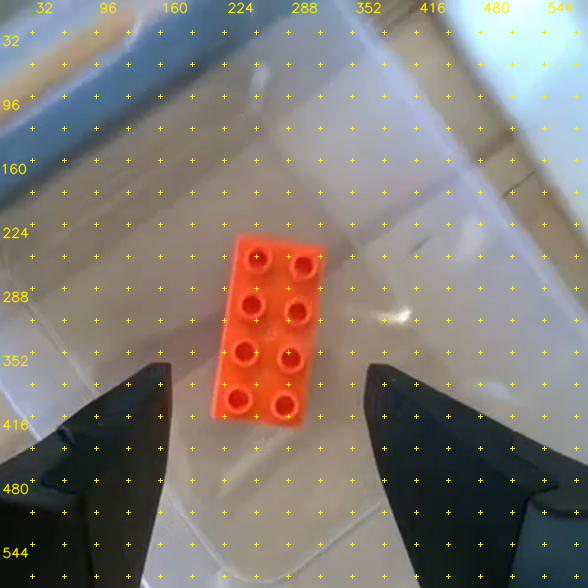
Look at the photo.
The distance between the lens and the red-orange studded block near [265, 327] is 0.181 meters.
